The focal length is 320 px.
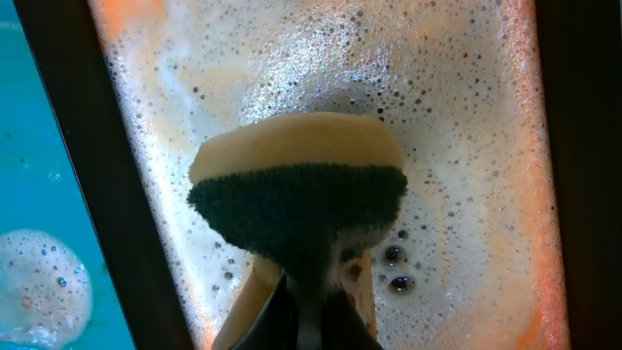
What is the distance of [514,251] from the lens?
137mm

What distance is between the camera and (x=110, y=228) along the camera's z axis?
0.408 feet

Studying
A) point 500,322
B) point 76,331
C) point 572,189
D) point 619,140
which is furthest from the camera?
point 76,331

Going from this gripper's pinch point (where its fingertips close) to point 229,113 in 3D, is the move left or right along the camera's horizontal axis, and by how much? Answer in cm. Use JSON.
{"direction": "left", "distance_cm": 3.4}

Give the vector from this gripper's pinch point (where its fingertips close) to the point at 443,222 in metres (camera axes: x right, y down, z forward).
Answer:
(0.059, -0.014, 0.043)

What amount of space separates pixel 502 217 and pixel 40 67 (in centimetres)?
18.8

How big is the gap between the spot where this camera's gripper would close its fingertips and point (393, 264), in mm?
62

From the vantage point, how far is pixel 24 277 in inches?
6.72

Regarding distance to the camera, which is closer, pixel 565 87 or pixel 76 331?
pixel 565 87

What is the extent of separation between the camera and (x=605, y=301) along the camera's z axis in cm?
12.1

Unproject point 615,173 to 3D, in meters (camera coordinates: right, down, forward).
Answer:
(0.105, 0.000, 0.106)

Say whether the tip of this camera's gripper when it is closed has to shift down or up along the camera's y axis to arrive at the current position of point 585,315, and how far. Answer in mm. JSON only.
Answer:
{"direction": "down", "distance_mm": 25}

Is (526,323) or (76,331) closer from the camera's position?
(526,323)

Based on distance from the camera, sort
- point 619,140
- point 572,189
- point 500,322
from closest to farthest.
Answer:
point 619,140, point 572,189, point 500,322

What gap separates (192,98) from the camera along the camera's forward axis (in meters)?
0.138

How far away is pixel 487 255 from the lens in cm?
13.8

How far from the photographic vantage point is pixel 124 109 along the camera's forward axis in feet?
0.457

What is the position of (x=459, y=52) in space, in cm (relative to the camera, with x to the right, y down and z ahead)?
(6.0, -4.9, 12.5)

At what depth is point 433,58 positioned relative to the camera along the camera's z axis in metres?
0.127

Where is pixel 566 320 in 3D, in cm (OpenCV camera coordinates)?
(11.6, 6.6, 14.0)

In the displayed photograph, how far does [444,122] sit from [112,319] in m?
0.197

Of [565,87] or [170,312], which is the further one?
[170,312]

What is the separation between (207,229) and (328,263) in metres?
0.089

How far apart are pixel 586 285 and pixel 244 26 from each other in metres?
0.177

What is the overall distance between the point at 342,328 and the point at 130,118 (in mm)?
129

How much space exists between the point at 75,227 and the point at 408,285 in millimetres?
171

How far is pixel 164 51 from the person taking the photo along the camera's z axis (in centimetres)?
13.5
